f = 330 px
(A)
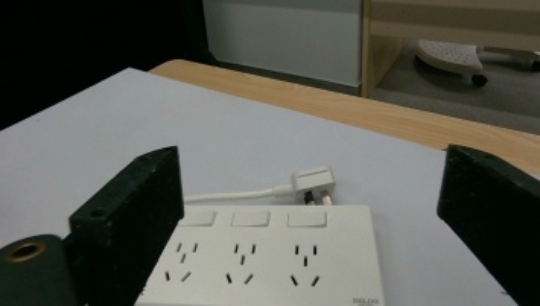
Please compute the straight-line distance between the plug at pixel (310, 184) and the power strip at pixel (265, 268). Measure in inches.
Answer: 3.1
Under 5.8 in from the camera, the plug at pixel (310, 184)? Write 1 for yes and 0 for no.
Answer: 0
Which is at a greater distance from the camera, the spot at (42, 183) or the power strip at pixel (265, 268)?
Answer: spot at (42, 183)
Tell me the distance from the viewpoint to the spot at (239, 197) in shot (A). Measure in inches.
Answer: 11.4
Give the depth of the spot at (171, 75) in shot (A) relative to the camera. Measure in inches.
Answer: 23.8
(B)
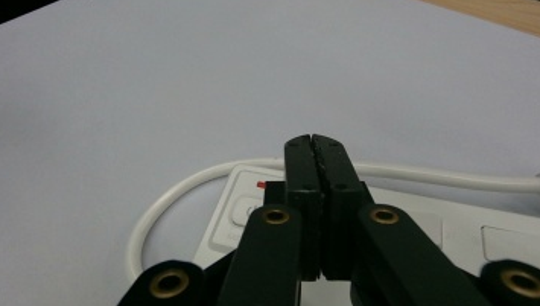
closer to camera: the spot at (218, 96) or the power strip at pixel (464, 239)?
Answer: power strip at pixel (464, 239)
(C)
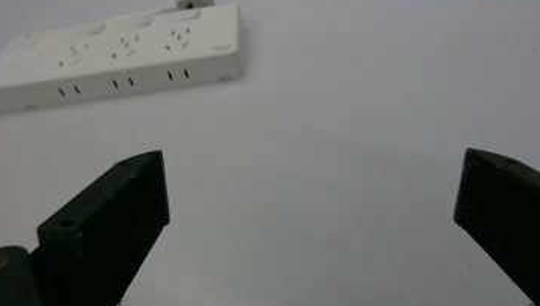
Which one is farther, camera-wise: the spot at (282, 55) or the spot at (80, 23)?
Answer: spot at (80, 23)
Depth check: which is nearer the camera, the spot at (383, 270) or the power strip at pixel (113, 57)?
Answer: spot at (383, 270)
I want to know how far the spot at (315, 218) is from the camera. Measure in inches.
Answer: 6.7
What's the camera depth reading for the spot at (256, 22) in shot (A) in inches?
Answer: 61.8
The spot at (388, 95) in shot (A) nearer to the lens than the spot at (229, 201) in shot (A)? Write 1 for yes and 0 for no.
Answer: 0
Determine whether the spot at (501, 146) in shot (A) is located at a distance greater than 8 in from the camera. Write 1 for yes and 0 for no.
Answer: 1
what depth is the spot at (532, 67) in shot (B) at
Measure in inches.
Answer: 8.2
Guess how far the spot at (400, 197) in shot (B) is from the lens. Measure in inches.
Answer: 5.3
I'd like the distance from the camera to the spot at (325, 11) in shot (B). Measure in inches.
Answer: 10.9
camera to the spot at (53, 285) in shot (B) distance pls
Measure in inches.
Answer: 6.1
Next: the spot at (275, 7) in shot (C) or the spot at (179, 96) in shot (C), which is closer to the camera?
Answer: spot at (179, 96) in shot (C)
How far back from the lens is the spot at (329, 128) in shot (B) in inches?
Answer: 7.7
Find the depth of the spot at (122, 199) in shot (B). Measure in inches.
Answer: 7.1
